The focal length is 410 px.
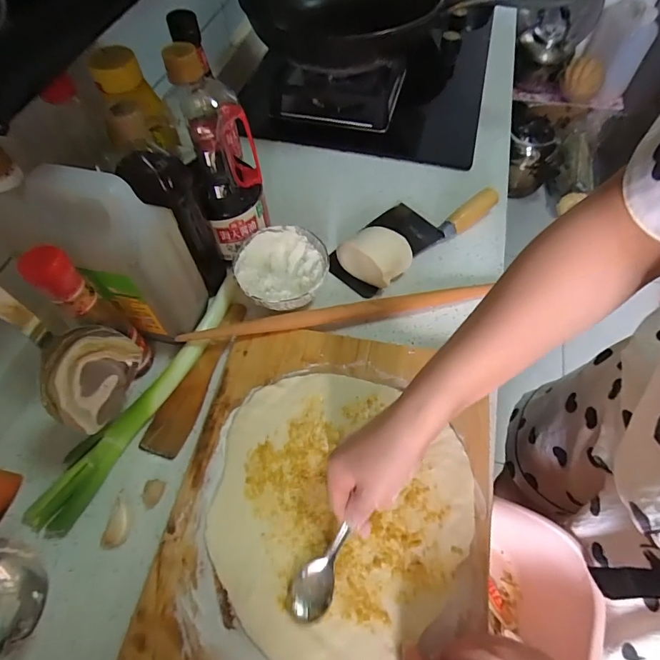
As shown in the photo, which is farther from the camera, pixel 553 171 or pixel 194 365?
pixel 553 171

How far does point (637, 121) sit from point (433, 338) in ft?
5.748

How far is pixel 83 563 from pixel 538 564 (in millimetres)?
549

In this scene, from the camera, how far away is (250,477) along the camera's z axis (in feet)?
1.366

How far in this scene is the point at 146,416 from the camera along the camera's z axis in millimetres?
471

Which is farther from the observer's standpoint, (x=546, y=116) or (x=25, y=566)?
(x=546, y=116)

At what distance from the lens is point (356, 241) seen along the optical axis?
53.4 cm

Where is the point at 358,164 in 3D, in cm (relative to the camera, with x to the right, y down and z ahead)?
(4.9, -28.5, 70.9)

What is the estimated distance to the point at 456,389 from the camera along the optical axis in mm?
307

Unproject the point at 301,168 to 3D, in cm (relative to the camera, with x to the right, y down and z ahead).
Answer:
(-5.0, -28.0, 71.4)

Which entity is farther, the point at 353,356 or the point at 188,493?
the point at 353,356

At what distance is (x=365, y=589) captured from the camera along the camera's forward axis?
14.44 inches

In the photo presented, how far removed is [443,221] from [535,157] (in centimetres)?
138.2

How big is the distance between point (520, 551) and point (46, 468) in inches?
23.78

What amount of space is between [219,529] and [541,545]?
436 millimetres

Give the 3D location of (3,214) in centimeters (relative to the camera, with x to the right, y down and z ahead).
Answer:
(-31.3, -11.0, 39.4)

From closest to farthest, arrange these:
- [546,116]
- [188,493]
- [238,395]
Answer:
[188,493], [238,395], [546,116]

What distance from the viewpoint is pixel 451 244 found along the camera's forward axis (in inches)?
23.33

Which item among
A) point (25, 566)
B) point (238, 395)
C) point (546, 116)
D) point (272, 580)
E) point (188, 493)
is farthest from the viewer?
point (546, 116)

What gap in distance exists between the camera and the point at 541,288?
0.989 ft

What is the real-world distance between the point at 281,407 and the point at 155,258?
201 millimetres

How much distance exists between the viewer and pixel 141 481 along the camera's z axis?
437 mm

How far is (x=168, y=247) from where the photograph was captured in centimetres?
42.6
